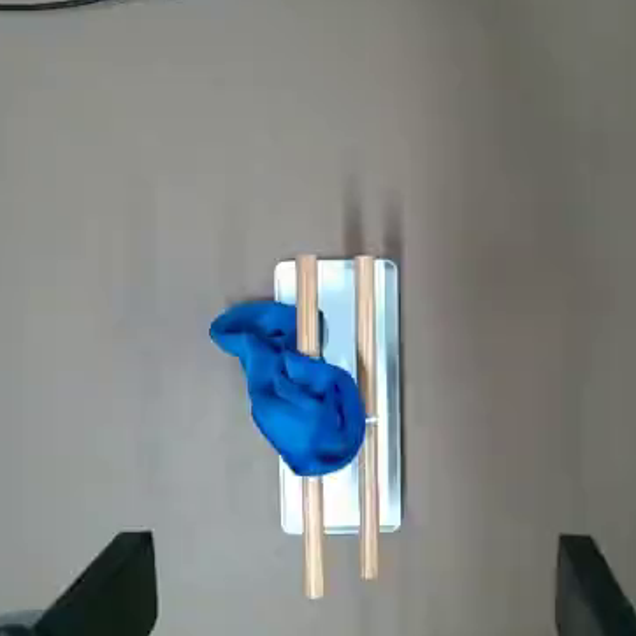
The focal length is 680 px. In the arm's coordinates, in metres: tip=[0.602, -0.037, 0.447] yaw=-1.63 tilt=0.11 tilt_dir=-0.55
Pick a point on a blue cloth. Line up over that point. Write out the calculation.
Blue cloth: at (310, 411)
Where the gripper would land: (368, 380)
Gap right in the image ≈ -0.038 m
Gap up in the image ≈ -0.015 m
Image right, in the arm's axes = (cos(yaw), sin(yaw)) = (cos(-1.63), sin(-1.63)) = (-0.059, -0.998)
Image up, in the arm's axes = (-sin(yaw), cos(yaw)) = (0.998, -0.059)
Move = gap right × image right + gap up × image up = -0.038 × (-0.059, -0.998) + (-0.015) × (0.998, -0.059) = (-0.013, 0.039) m
New position = tip + move = (0.602, -0.037) + (-0.013, 0.039) = (0.589, 0.002) m
Length of the move = √((-0.013)² + 0.039²) = 0.041 m
Lined up before the move (within 0.02 m)? 0.041 ≥ 0.02, so no
